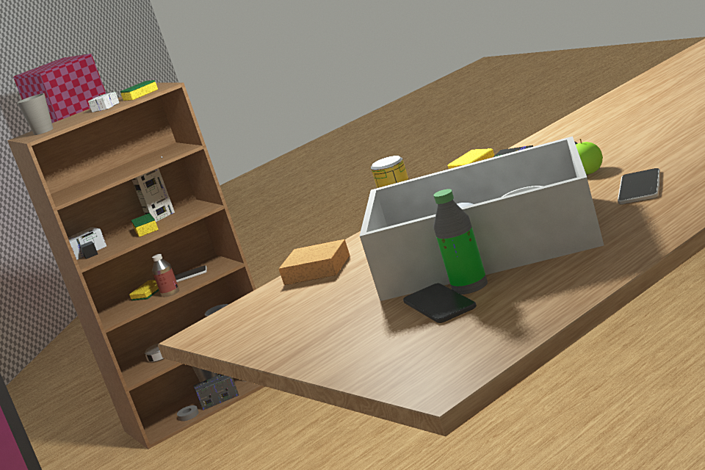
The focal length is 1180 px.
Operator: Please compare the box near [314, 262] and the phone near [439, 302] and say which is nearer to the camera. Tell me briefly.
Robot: The nearer one is the phone.
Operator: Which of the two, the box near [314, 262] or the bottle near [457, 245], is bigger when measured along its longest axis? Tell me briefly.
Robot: The bottle wins.
